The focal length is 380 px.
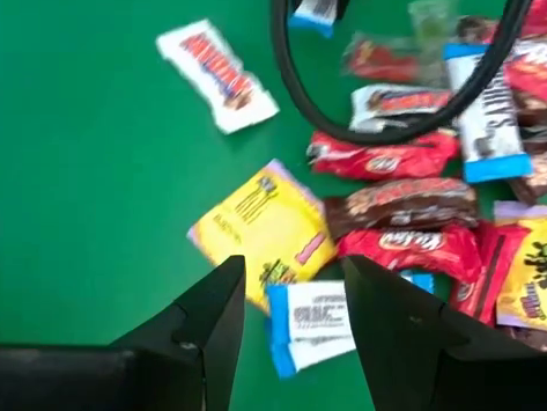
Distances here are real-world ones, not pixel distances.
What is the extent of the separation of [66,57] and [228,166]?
6.63 inches

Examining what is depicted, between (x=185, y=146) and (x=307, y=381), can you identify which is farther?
(x=185, y=146)

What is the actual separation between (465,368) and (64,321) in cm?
24.3

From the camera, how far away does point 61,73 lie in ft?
0.941

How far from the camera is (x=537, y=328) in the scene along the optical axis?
0.669 ft

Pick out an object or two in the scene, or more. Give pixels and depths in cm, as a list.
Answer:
- yellow sweet packet [261, 224]: 23.8 cm

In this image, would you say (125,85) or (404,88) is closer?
(404,88)

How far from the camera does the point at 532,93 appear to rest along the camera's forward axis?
0.249m

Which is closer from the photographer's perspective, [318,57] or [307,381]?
[307,381]

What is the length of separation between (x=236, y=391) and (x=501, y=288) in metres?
0.159

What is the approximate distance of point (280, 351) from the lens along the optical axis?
211mm

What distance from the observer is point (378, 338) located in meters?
0.082

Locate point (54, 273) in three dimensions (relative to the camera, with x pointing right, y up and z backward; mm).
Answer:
(-146, -45, -238)

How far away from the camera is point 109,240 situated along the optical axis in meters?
0.244

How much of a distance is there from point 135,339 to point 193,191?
0.656 feet

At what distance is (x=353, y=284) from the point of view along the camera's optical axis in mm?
96

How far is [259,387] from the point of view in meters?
0.216

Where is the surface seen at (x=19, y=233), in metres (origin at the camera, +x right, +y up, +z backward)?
(-0.177, -0.019, -0.246)
